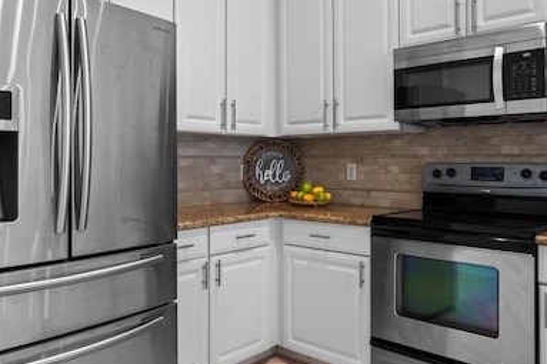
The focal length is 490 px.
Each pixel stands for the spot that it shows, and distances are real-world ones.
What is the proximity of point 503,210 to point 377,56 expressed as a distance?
1.03 metres

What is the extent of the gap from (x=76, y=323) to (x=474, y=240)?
151 cm

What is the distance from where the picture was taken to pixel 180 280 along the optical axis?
7.66 ft

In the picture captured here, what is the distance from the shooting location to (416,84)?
7.96ft

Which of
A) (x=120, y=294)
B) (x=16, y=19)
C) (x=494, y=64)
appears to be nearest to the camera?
(x=16, y=19)

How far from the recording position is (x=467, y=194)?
254cm

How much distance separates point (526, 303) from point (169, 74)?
1.63 metres

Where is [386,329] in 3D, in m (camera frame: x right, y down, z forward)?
(0.53, 0.69, 2.34)

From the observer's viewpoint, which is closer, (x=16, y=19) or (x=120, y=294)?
(x=16, y=19)

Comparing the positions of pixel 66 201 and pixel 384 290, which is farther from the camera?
pixel 384 290

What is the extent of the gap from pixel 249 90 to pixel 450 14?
1.22 metres

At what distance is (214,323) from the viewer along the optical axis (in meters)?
2.51

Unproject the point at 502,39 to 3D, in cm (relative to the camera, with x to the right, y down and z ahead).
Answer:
(101, -63, 211)

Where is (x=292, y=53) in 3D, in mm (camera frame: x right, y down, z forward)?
(118, -802, 3031)

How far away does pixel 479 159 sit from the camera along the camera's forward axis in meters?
2.55

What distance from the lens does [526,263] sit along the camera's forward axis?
1.88 meters

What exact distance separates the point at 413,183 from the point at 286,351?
1212 mm

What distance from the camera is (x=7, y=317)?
1514 mm

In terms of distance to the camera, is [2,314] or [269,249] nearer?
[2,314]

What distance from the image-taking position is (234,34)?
2874 millimetres

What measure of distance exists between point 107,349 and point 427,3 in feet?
6.84

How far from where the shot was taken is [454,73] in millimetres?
2278

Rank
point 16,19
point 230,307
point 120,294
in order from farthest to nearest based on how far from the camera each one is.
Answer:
point 230,307 → point 120,294 → point 16,19
